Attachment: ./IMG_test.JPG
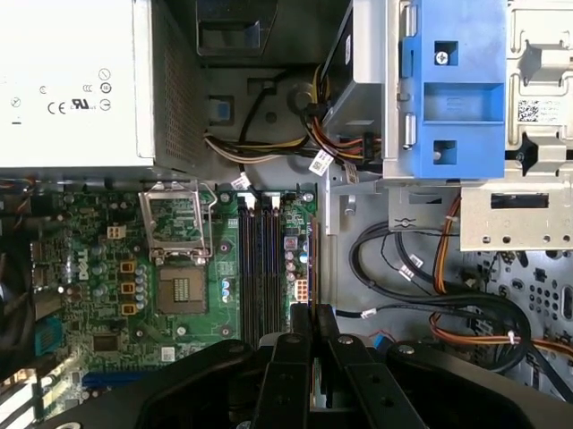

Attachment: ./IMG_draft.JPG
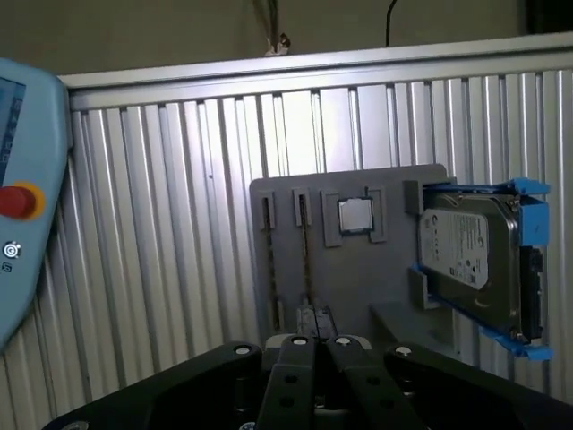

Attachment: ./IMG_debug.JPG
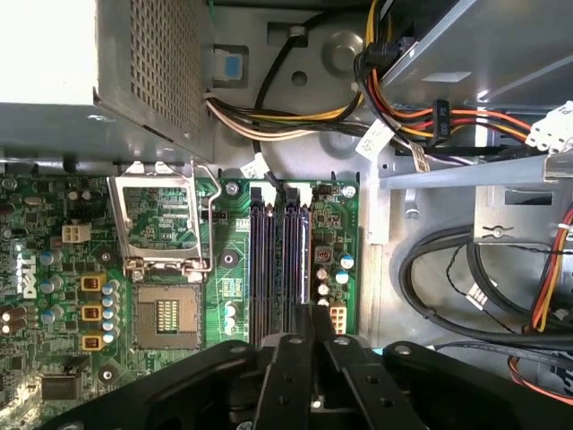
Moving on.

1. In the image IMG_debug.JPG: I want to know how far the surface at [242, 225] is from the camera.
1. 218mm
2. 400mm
1
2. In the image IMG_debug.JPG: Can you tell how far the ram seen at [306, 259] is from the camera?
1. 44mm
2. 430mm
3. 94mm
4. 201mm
4
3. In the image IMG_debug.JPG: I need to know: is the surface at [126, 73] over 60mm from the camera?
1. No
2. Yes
2
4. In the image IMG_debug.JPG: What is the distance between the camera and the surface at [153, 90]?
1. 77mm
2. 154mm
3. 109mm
3
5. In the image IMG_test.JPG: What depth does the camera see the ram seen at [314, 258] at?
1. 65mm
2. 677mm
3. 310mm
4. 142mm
3
